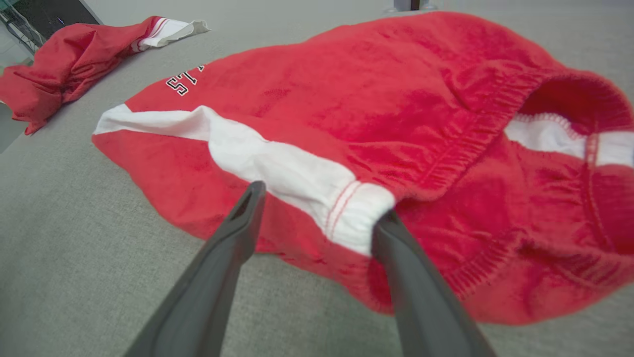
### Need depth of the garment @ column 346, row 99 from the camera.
13.5 cm.

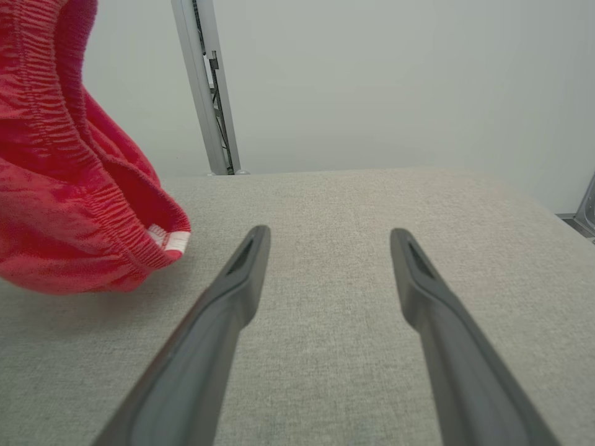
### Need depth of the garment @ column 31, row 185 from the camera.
15.3 cm.

